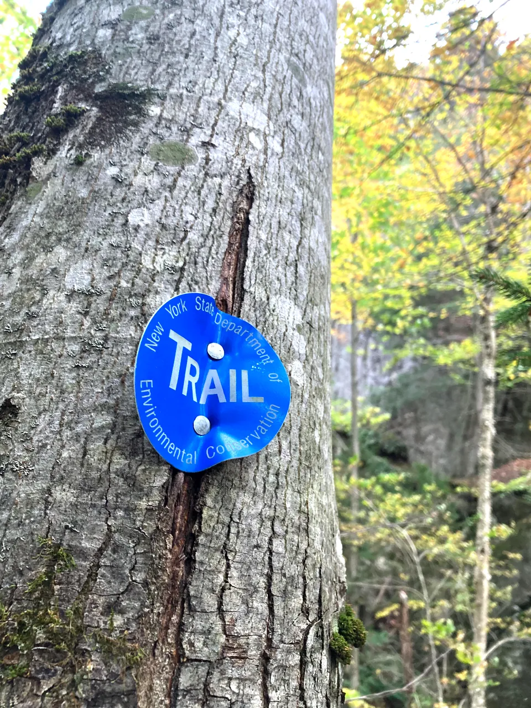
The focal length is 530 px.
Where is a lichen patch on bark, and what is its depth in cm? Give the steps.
Location: (172, 154)
Opposite edges: (149, 149), (197, 157)
Span in pixels = √((197 - 149)² + (157 - 149)²) = 49 px
Physical span ≈ 2.4 cm
Depth = focal length × physical span / span in pixels = 530 × 2.4 / 49 = 26.0 cm
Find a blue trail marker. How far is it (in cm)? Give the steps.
Location: (207, 384)
Opposite edges: (174, 298), (235, 457)
Span in pixels = √((235 - 174)² + (457 - 298)²) = 170 px
Physical span ≈ 7.4 cm
Depth = focal length × physical span / span in pixels = 530 × 7.4 / 170 = 23.1 cm
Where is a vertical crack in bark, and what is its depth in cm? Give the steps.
Location: (235, 251)
Opposite edges: (227, 312), (248, 169)
Span in pixels = √((248 - 227)² + (312 - 169)²) = 145 px
Physical span ≈ 7.0 cm
Depth = focal length × physical span / span in pixels = 530 × 7.0 / 145 = 25.6 cm
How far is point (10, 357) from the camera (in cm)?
22.3
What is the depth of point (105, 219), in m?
0.245
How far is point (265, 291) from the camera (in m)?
0.260
